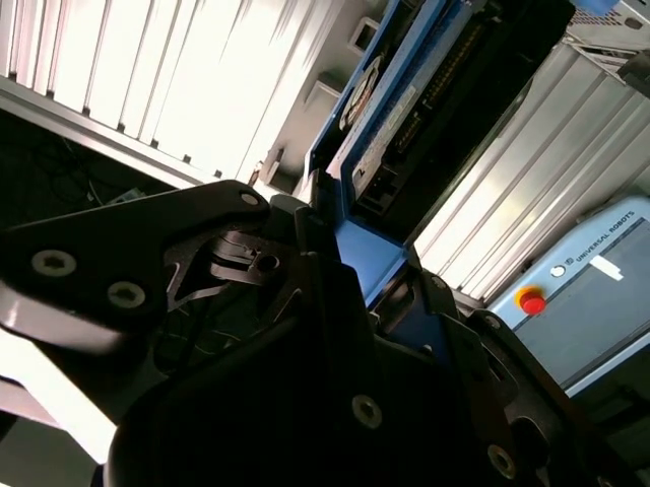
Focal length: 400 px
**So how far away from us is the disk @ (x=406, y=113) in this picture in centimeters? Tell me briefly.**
Its depth is about 12.3cm.

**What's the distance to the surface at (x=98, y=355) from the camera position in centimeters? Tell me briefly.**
About 6.6cm.

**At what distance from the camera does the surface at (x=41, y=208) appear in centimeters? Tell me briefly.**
About 143.1cm from the camera.

